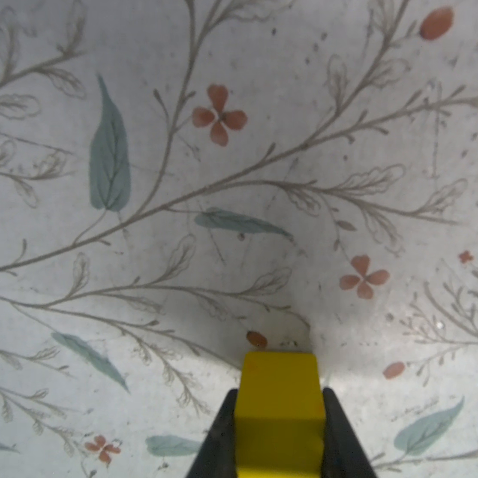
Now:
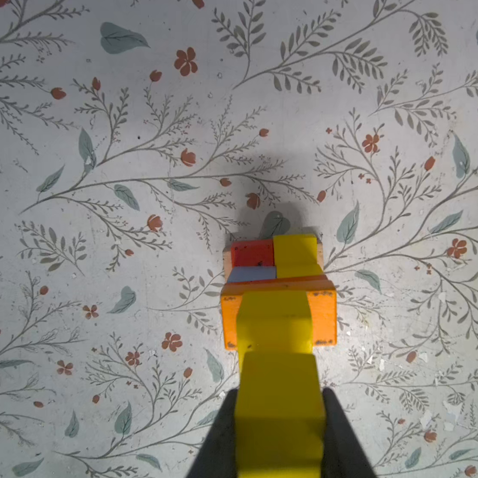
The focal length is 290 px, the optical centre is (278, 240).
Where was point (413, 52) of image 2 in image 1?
out of view
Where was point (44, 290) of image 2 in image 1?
[438, 25]
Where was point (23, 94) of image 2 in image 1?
out of view
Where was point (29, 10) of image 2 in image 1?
out of view
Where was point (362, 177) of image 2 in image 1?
out of view
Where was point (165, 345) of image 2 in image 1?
out of view
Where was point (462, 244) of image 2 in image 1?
out of view
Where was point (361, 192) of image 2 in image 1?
out of view
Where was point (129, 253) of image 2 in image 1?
out of view
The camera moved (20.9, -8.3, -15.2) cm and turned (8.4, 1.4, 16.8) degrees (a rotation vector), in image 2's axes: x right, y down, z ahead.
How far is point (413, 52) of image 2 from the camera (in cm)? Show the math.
Match in image 1: out of view, so can't triangulate
Depth by eye ≈ 20.5 cm
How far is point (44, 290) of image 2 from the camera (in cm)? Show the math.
Match in image 1: (438, 25)
Lens distortion: small, but non-square pixels can throw off triangulation
Depth by eye ≈ 23.0 cm
